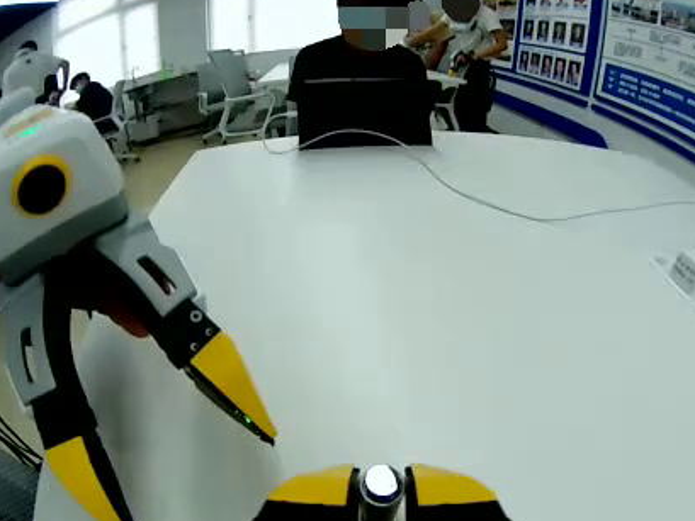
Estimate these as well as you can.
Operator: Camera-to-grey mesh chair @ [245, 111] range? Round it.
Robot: around 2.07 m
